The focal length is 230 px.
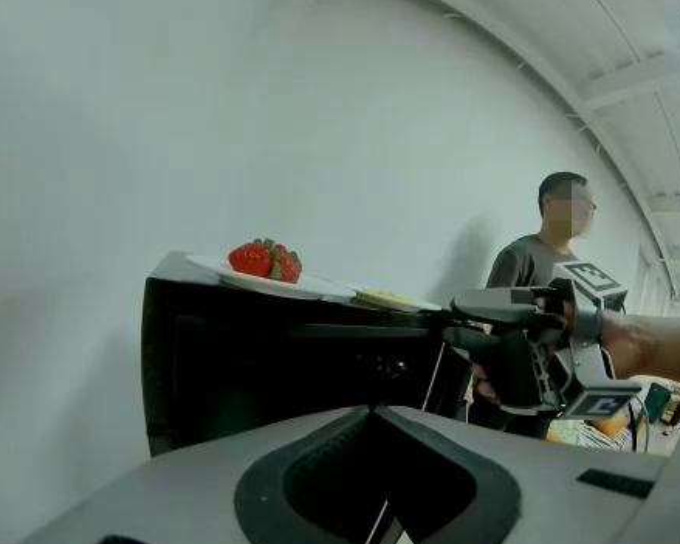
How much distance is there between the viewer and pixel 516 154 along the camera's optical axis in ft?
3.538

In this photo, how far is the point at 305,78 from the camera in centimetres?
82.4

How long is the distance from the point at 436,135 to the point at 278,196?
0.770 metres

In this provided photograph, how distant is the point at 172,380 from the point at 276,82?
106.2 centimetres

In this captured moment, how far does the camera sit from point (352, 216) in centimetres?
91.5

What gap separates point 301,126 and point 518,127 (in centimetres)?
128.0

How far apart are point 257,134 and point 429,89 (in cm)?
83.8

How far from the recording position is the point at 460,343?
0.223 metres

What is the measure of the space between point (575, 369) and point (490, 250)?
1148 millimetres

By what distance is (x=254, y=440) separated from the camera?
0.070m

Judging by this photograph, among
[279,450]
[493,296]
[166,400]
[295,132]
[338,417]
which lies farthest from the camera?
[295,132]

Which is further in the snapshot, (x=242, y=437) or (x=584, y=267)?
(x=584, y=267)

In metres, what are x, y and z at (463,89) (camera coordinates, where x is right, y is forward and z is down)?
(0.630, 0.986, -1.006)

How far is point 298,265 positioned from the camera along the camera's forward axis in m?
0.229

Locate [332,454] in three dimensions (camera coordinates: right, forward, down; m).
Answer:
(-0.005, 0.073, 0.068)

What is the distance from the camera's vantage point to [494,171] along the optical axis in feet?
3.449

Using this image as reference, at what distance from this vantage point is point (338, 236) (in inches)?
35.85

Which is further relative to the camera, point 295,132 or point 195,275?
point 295,132

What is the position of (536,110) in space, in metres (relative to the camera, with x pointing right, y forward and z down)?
(1.293, 1.107, -1.151)

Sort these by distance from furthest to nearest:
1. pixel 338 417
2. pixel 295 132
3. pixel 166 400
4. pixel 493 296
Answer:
pixel 295 132, pixel 493 296, pixel 166 400, pixel 338 417

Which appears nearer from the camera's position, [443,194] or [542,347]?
[542,347]

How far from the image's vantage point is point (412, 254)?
0.989 m

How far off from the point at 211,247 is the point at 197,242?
5.3 centimetres
